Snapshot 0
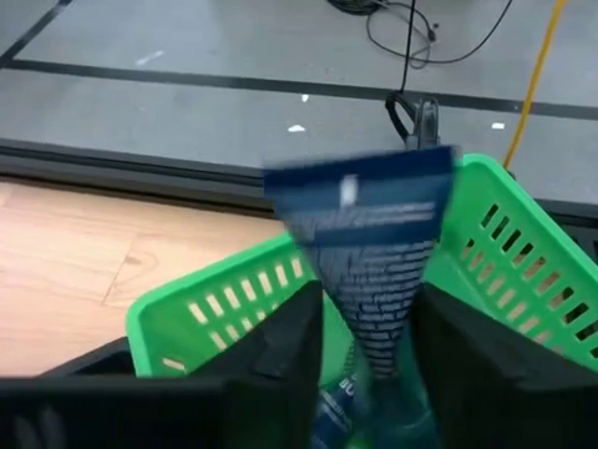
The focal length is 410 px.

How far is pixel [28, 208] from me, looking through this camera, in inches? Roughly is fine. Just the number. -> 10
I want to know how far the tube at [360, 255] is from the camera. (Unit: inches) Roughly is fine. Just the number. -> 3
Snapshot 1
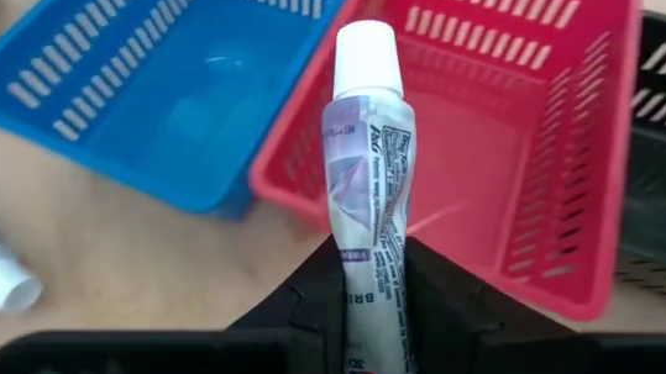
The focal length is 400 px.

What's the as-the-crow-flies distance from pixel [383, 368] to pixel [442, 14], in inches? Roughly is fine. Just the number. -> 7
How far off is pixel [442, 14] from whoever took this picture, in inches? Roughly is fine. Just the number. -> 8
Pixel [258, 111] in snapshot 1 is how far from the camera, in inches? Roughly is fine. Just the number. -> 8
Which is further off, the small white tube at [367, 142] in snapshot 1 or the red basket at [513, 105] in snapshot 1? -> red basket
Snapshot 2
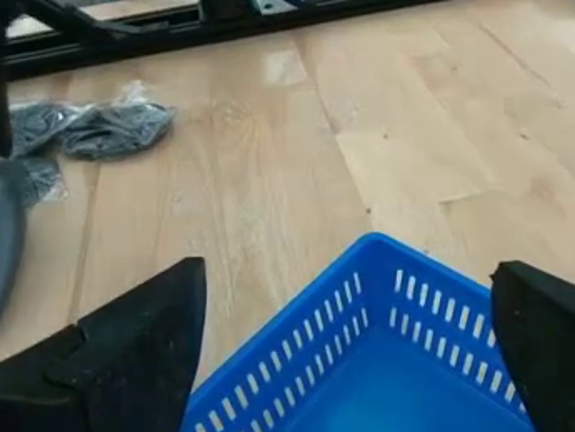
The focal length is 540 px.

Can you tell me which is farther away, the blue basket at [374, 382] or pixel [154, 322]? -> blue basket at [374, 382]
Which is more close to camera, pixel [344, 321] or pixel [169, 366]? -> pixel [169, 366]
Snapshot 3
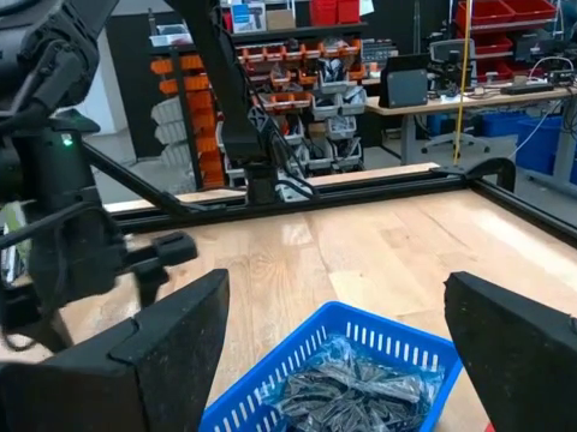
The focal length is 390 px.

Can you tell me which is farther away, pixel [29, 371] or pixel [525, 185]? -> pixel [525, 185]
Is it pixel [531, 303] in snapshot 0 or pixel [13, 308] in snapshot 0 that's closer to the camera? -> pixel [531, 303] in snapshot 0
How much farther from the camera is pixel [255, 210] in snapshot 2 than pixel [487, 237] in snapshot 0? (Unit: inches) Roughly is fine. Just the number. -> 8
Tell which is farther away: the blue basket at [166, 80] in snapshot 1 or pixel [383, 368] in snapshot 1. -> blue basket at [166, 80] in snapshot 1
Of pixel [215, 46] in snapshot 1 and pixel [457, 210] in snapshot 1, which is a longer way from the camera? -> pixel [215, 46] in snapshot 1
